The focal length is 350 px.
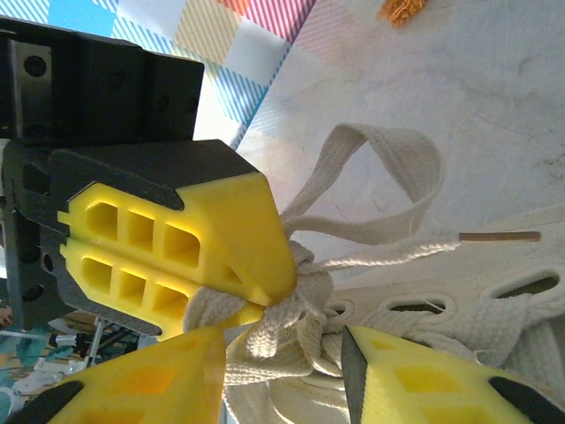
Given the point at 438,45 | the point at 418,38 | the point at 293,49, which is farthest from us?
the point at 293,49

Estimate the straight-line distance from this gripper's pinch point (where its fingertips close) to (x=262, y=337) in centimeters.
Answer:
0.8

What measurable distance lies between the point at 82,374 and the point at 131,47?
0.334 ft

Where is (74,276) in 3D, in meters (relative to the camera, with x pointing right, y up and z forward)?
(-0.062, -0.019, 0.105)

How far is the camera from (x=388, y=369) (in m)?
0.07

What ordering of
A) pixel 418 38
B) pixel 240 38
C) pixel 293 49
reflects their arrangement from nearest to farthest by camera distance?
1. pixel 418 38
2. pixel 293 49
3. pixel 240 38

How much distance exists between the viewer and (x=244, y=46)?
58.3 cm

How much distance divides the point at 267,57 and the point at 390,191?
45.6 centimetres

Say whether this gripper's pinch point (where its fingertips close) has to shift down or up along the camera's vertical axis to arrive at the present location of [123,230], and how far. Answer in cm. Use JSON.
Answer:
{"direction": "up", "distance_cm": 3.0}

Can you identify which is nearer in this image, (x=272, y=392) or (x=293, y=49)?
(x=272, y=392)

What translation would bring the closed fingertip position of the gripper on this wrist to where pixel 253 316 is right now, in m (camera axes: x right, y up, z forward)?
(-0.008, 0.007, 0.002)

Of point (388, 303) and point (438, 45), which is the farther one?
point (438, 45)

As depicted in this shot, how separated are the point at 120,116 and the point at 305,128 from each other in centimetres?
28.5

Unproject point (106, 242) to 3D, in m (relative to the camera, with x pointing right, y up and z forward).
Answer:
(-0.049, -0.008, 0.098)

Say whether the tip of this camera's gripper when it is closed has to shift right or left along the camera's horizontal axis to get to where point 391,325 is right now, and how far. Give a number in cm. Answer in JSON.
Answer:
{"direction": "right", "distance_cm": 3.4}

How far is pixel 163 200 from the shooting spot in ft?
0.29

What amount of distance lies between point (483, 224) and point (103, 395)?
0.17 metres

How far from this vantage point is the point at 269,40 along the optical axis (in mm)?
580

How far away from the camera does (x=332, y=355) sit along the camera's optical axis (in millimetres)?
111

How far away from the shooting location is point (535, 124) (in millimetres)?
158

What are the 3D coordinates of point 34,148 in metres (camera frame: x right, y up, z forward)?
(-0.071, 0.019, 0.100)

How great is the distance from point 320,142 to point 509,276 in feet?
0.85

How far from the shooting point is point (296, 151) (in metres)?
0.39

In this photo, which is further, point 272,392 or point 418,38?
point 418,38

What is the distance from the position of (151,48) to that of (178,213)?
58.3 cm

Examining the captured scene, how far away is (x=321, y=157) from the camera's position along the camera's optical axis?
134 millimetres

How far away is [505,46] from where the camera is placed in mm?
185
